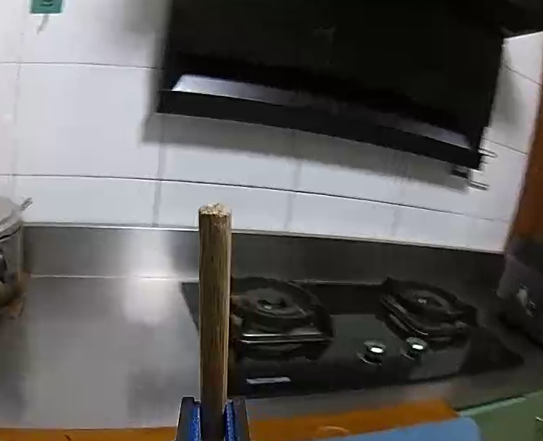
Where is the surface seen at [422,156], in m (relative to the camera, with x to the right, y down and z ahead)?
(0.425, -0.189, 1.229)

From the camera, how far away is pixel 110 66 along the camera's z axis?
88.8 centimetres

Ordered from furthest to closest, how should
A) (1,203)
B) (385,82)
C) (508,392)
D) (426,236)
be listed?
(426,236) → (385,82) → (508,392) → (1,203)

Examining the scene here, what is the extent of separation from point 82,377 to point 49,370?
0.056 meters

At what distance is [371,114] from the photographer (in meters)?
1.084

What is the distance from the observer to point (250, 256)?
1.105m

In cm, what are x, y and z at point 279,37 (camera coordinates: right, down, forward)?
(2.6, -39.4, 92.3)

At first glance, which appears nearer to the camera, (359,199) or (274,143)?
(274,143)

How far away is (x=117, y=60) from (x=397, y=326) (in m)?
0.851

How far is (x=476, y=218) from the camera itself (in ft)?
4.493

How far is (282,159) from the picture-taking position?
42.87 inches

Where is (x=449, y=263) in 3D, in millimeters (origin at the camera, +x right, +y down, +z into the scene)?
(558, 116, 1346)

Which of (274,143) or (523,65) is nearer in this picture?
(274,143)

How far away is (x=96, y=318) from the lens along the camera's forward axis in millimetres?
804

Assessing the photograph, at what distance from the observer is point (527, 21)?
963 millimetres

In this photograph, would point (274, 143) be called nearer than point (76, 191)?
No

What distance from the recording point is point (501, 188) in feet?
4.507

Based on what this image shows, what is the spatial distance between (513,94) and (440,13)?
44.6 cm

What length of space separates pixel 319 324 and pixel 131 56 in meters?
0.678

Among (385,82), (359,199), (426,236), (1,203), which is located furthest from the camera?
(426,236)

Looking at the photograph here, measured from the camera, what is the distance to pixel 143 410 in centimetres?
58.3

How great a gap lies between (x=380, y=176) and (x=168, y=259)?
1.943 feet

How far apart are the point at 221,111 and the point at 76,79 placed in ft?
1.032
